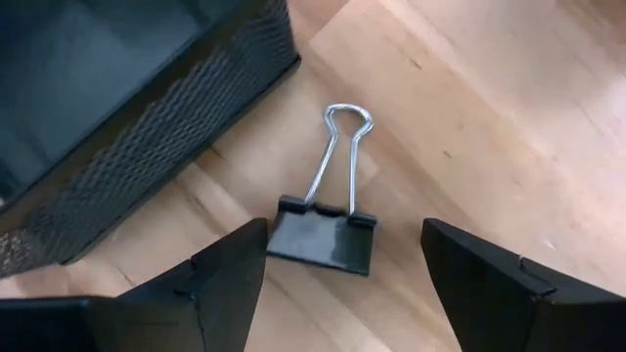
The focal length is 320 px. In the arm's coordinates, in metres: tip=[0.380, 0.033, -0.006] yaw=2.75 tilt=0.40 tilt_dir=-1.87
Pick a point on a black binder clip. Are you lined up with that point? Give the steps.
Black binder clip: at (323, 238)
Going straight down, the gripper lands at: (349, 229)
Error right in the picture ~ -0.010 m
Error up in the picture ~ -0.003 m
Picture right, in the arm's axes = (cos(yaw), sin(yaw)) = (cos(2.75), sin(2.75)) = (-0.924, 0.382)
Picture up, in the arm's axes = (-sin(yaw), cos(yaw)) = (-0.382, -0.924)
Move = error right * picture right + error up * picture up = -0.010 * (-0.924, 0.382) + (-0.003) * (-0.382, -0.924) = (0.010, -0.001) m
Goal = tip + move = (0.380, 0.033) + (0.010, -0.001) = (0.390, 0.032) m
Distance to move = sqrt(0.010**2 + (-0.001)**2) = 0.010 m
Lined up (within 0.02 m)? 0.010 < 0.02, so yes
